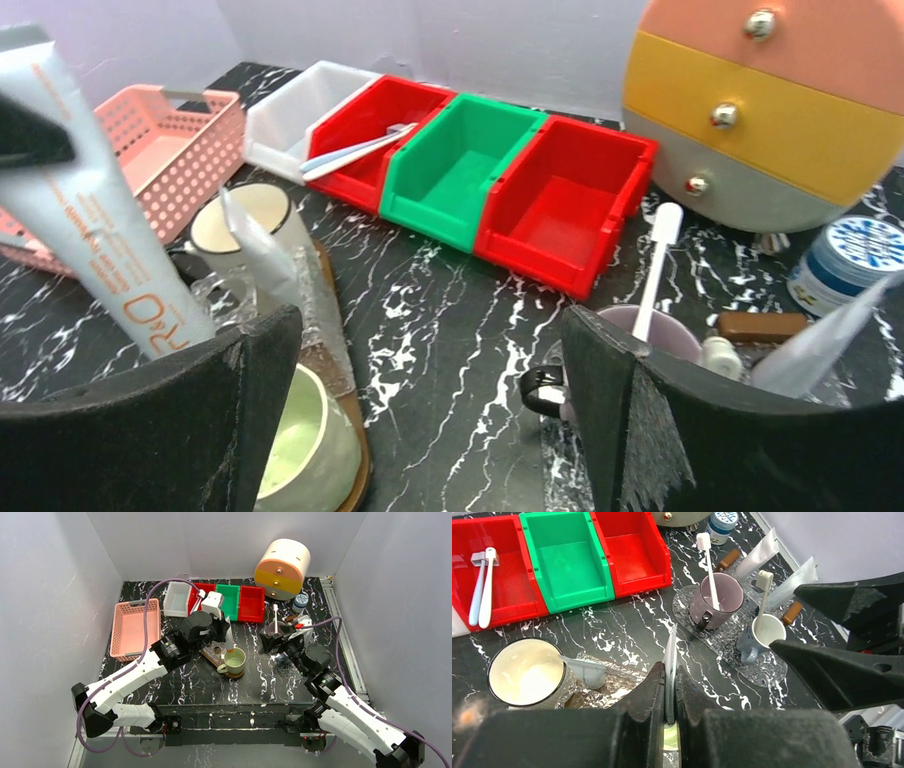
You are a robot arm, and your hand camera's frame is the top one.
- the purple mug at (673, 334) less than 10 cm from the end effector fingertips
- no
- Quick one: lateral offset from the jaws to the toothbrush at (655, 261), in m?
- For the toothbrush at (655, 261): 0.150 m to the right.
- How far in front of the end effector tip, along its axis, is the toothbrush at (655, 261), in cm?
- 12.0 cm or so.
